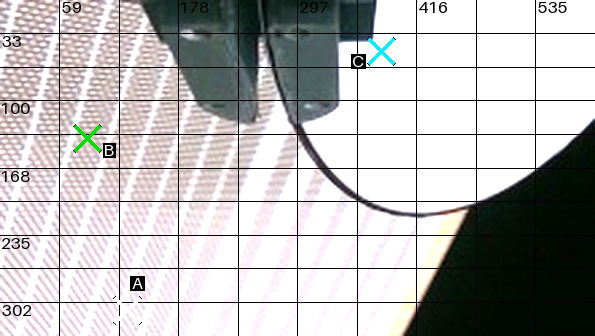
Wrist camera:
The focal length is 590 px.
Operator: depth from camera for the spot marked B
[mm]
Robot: 199 mm
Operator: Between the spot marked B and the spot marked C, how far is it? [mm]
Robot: 103 mm
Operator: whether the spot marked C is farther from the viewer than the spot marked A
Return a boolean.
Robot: false
